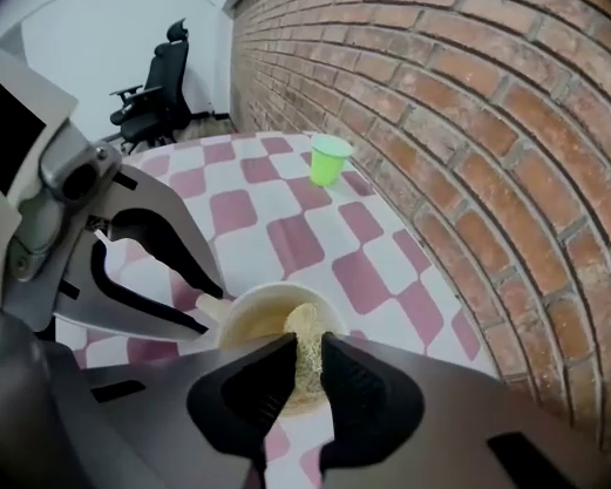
Find the depth of the surface at [339, 236]. Roughly is fine. 28 centimetres
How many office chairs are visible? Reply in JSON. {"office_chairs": 1}
How far back from the lens is the surface at [467, 284]? Roughly is fine. 24 centimetres
Estimate the distance from the camera to the sponge @ [305, 325]. Roughly is fine. 11 centimetres
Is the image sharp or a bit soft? A bit soft
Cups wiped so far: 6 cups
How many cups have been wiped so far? So far, 6 cups have been wiped.
Measure how far the surface at [401, 120] and the sponge @ [305, 325] are from each other. Roughly is fine. 38 centimetres
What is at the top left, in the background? A black office chair
